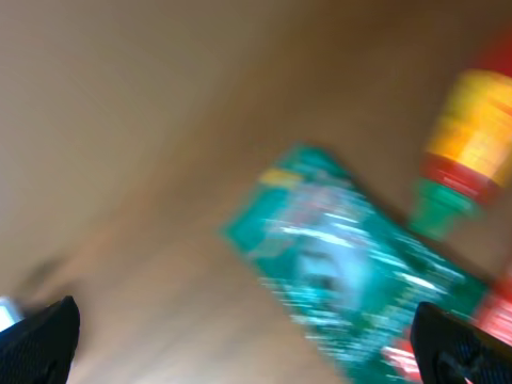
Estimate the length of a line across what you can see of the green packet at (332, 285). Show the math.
Real size ≈ 12.7 cm
Edges: (300, 324), (388, 219)
Size in the image = √((388 − 300)² + (324 − 219)²) = 137 px
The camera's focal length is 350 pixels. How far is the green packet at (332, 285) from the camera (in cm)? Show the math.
Depth = focal length × real size / size in the image = 350 × 12.7 / 137 = 32.4 cm
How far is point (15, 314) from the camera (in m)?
0.49
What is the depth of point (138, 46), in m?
0.40
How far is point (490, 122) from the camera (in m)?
0.27
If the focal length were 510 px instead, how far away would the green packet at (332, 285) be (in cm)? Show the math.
Depth = focal length × real size / size in the image = 510 × 12.7 / 137 = 47.3 cm
